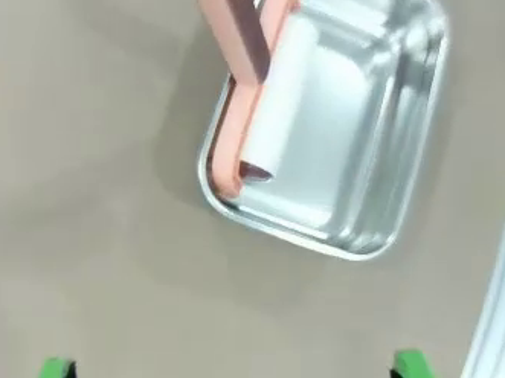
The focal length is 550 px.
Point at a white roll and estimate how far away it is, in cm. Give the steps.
Position in the image: (276, 112)
Opposite edges: (254, 179), (304, 19)
Size in the image = √((304 - 254)² + (179 - 19)²) = 168 px
Physical size ≈ 10.5 cm
Distance = focal length · physical size / size in the image = 550 · 10.5 / 168 = 34.4 cm
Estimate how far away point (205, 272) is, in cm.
36.0
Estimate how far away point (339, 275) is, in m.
0.375
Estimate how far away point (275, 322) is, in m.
0.366
